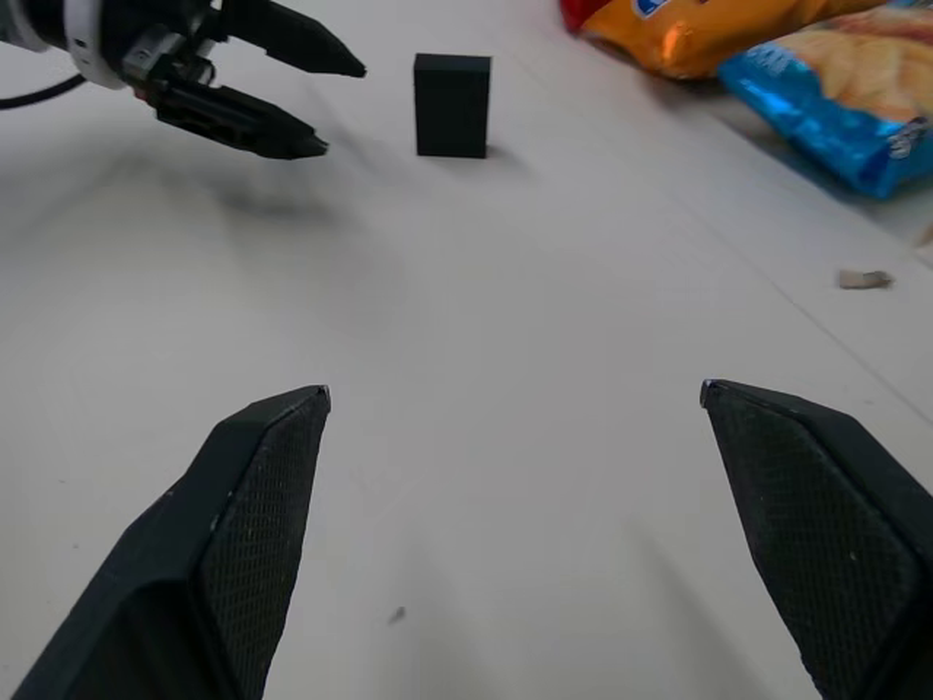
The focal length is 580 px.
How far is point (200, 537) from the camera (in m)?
0.060
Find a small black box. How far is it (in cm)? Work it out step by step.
Position in the image: (452, 83)
Edge pixels: (448, 155), (453, 56)
Apparent size = sqrt((453 - 448)^2 + (155 - 56)^2) = 99 px
True size: about 5.5 cm
Distance from the camera = focal length * true size / apparent size = 580 * 5.5 / 99 = 32.2 cm
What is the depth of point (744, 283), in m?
0.293
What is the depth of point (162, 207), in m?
0.305
